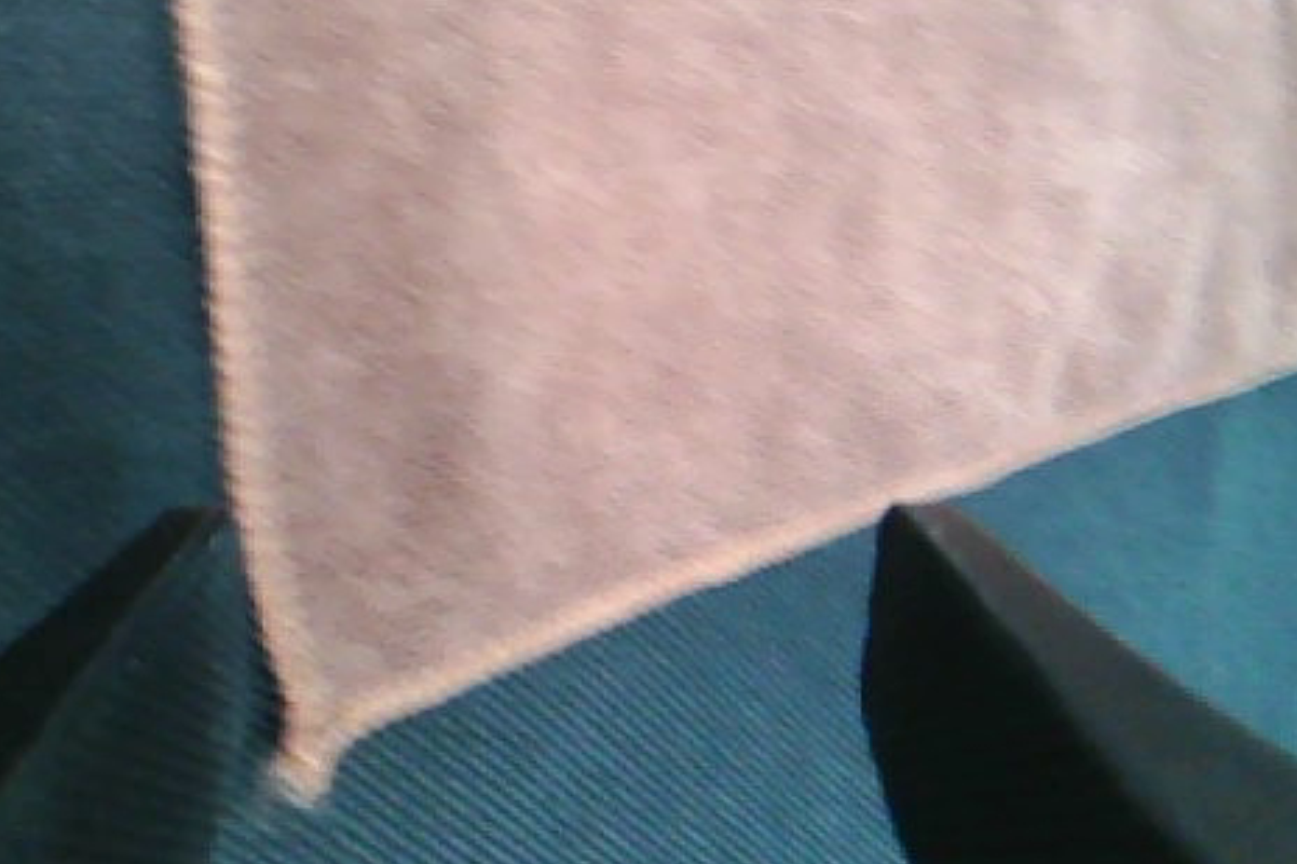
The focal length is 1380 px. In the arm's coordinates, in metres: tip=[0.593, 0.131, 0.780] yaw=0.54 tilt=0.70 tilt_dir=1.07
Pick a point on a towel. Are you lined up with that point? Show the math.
Towel: at (784, 113)
Spot straight below the gripper: (292, 499)
Gap right in the image ≈ 0.088 m
Gap up in the image ≈ 0.050 m
Image right, in the arm's axes = (cos(yaw), sin(yaw)) = (cos(0.54), sin(0.54)) = (0.858, 0.514)
Image up, in the arm's axes = (-sin(yaw), cos(yaw)) = (-0.514, 0.858)
Move = gap right * image right + gap up * image up = 0.088 * (0.858, 0.514) + 0.050 * (-0.514, 0.858) = (0.050, 0.088) m
Goal = tip + move = (0.593, 0.131) + (0.050, 0.088) = (0.643, 0.219) m
Distance to move = sqrt(0.050^2 + 0.088^2) = 0.101 m
Lined up (within 0.02 m)? 0.101 >= 0.02, so no
